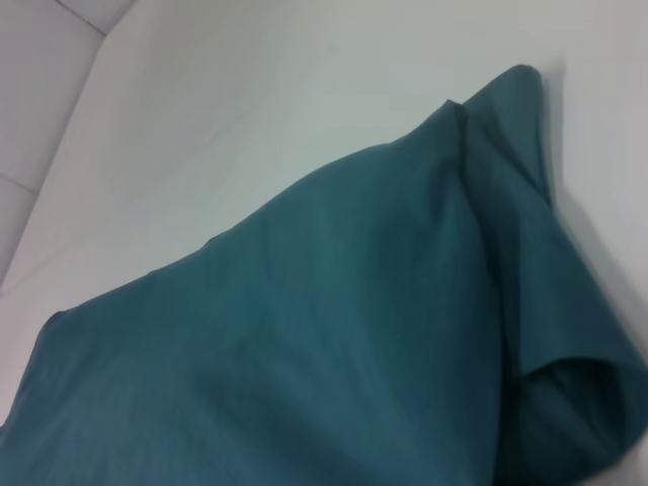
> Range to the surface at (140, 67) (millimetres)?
903 millimetres
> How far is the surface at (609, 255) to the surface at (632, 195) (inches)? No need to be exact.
1 inch
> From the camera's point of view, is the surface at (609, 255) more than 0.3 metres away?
no
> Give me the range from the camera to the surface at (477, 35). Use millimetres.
350 millimetres
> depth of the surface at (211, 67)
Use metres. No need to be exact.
0.67 metres
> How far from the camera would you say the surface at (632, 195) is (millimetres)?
235 millimetres
